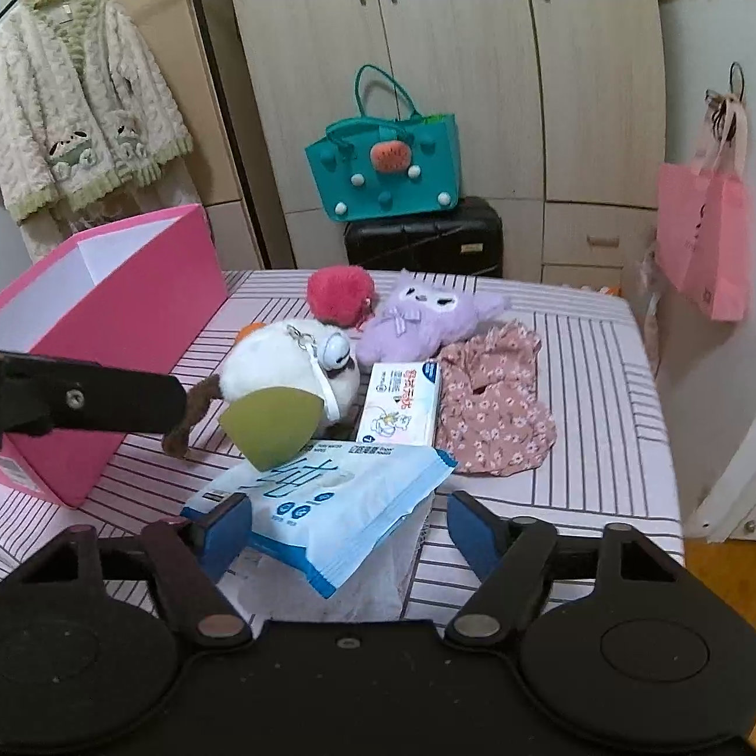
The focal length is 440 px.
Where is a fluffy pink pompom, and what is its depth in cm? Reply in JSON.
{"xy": [339, 292], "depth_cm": 35.1}
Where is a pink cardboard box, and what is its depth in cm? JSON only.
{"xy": [126, 292], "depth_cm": 29.5}
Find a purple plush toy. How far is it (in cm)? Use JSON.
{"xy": [420, 318], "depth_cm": 30.2}
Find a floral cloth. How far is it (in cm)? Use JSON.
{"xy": [494, 426], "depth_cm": 23.3}
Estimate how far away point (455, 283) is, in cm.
39.5
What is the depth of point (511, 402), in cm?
23.6
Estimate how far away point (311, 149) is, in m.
0.792
